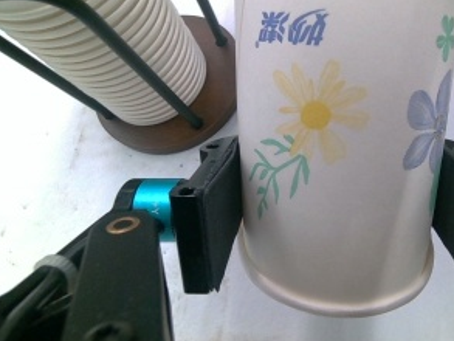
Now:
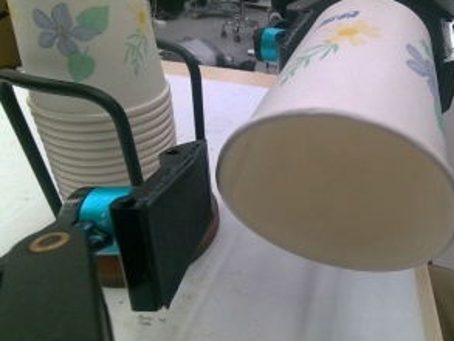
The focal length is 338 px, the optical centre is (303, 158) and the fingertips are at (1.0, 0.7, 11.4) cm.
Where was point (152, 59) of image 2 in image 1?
out of view
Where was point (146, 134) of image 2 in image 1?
[123, 7]
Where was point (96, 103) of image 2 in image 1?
[43, 1]
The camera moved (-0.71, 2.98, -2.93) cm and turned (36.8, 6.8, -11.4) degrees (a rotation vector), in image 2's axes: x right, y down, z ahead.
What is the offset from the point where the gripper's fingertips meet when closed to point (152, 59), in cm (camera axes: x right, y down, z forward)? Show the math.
Match in image 1: out of view, so can't triangulate
Depth ~ 18.6 cm
Right of the camera = (x - centre x) * depth / focal length = (152 - 303) * 18.6 / 338 = -8.3 cm
Down from the camera = (y - centre y) * depth / focal length = (59 - 158) * 18.6 / 338 = -5.4 cm
From the fingertips = (right, down, depth) - fingertips = (-8.3, -5.4, 18.6) - (1.0, 0.7, 11.4) = (-9.3, -6.1, 7.2) cm
If I closed now, would that point be between the fingertips? no
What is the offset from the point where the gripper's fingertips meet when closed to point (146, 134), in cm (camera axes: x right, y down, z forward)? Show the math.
Match in image 1: (123, 7)
Lens distortion: small
With the camera's turn undone = (123, 7) rotated by (-36.8, -6.8, 11.4) degrees = (100, 195)
Disparity in y = 195 - 134 = 61 px
Pixels from centre = 195 - 158 = 37 px
Depth = (focal length * move down - pixels from centre * move ahead) / disparity = (338 * 2.98 - 37 * (-2.93)) / 61 = (1007.24 - (-108.41)) / 61 = 1115.65 / 61 = 18.3 cm
Right of the camera = (x - centre x) * depth / focal length = (146 - 303) * 18.3 / 338 = -8.5 cm
Down from the camera = (y - centre y) * depth / focal length = (134 - 158) * 18.3 / 338 = -1.3 cm
From the fingertips = (right, down, depth) - fingertips = (-8.5, -1.3, 18.3) - (1.0, 0.7, 11.4) = (-9.5, -2.0, 6.9) cm
If I closed now, would that point be between the fingertips? no
